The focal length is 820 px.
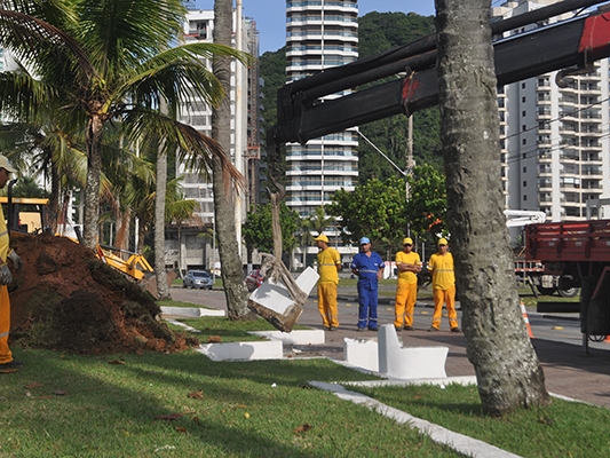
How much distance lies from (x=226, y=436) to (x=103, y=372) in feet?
10.5

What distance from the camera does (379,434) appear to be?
18.5 ft

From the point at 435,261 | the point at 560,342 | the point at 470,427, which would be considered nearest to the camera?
the point at 470,427

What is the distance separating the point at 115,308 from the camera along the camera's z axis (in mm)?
10995

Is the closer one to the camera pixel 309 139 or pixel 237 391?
pixel 237 391

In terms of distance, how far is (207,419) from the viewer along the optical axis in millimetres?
6022

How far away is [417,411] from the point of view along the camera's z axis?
6.62 meters

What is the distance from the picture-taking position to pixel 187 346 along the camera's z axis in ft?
36.8

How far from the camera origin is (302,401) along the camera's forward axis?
22.8ft

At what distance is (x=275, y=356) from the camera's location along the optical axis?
11127 millimetres

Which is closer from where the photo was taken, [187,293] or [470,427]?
[470,427]

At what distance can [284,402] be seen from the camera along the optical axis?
22.6 ft

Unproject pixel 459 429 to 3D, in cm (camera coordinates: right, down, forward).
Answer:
(111, 144, 588)

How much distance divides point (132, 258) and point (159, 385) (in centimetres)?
2118

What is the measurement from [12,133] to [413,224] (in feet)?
69.1

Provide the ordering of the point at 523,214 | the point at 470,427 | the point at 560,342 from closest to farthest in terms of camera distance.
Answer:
the point at 470,427, the point at 560,342, the point at 523,214

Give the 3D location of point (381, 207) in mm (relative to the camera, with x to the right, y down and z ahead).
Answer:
(5645, -1558, 60342)

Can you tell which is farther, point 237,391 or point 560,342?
point 560,342

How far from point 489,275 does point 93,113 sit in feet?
34.1

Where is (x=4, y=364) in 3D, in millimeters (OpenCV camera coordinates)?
(-3005, 1355, 8261)

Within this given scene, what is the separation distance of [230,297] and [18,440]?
37.0 ft

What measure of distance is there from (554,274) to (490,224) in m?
7.92

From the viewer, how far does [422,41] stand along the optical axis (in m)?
10.4
